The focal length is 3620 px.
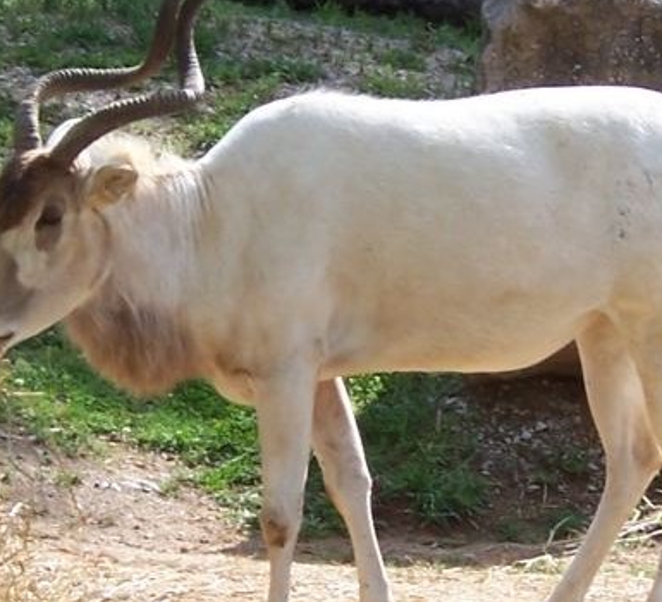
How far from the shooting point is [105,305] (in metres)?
11.3

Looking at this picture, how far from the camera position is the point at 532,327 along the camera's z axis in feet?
38.2

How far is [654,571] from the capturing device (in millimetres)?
14185

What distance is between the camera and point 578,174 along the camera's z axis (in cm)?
1165

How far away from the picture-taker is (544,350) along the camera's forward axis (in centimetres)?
1187

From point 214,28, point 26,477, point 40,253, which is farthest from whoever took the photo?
point 214,28

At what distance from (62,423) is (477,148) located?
4.68m

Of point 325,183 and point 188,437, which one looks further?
point 188,437

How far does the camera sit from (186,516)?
15029 mm

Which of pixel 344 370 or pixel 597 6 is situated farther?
pixel 597 6

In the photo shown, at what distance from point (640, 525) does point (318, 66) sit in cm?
706

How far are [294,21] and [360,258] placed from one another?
39.8 feet

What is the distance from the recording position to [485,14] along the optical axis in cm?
1630

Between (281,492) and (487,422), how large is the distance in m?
5.05

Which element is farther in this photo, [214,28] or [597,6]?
[214,28]

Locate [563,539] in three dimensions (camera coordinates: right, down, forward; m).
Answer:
(0.96, 0.98, 14.93)

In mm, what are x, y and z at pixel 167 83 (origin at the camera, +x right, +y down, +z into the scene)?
(-918, -1223, 20383)

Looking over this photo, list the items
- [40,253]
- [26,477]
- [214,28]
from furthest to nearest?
[214,28] > [26,477] > [40,253]

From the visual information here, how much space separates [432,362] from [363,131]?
0.82 metres

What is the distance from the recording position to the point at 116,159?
11391mm

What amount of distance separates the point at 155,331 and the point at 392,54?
11250 millimetres

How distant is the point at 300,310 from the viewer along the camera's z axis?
11.1m

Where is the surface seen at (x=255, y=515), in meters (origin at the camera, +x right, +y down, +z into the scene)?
(-0.31, 0.89, 15.03)
